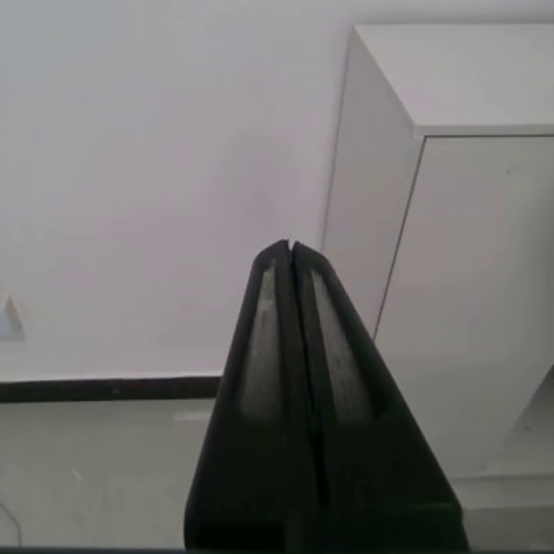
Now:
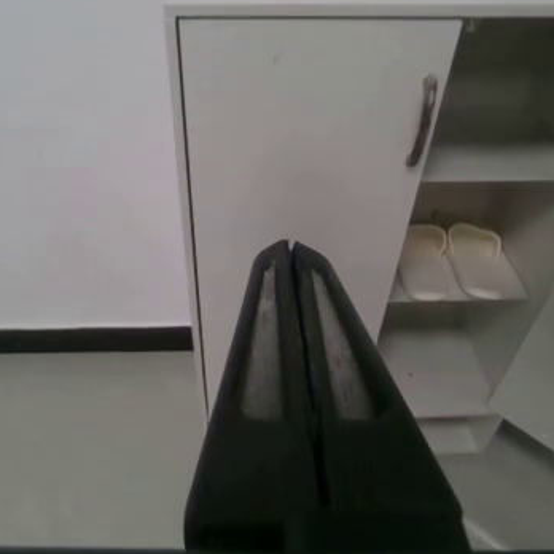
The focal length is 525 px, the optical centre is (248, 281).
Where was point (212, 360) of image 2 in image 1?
hidden
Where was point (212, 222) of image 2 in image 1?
[405, 314]
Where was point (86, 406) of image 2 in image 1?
[193, 457]
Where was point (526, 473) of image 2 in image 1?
out of view
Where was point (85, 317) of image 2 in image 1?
[188, 367]
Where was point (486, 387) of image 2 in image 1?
out of view
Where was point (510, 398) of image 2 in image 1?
out of view
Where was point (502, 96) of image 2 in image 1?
out of view
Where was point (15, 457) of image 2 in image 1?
[130, 511]
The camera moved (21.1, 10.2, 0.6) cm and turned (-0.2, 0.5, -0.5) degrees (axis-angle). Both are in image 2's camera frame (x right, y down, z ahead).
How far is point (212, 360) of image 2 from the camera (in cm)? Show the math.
Match in image 1: hidden, so can't triangulate
Depth ≈ 75.9 cm
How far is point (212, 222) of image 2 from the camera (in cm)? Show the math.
Match in image 1: (405, 314)
Lens distortion: small
Without the rotation = (405, 314) rotated by (0.2, -0.5, 0.5) degrees = (400, 313)
Disparity in x = 400 - 212 = 188 px
Pixels from centre = 400 - 248 = 152 px
Depth = (focal length · move right - pixels from centre · move ahead) / disparity = (525 · 21.1 - 152 · 0.6) / 188 = (11077.5 - 91.2) / 188 = 10986.3 / 188 = 58.4 cm
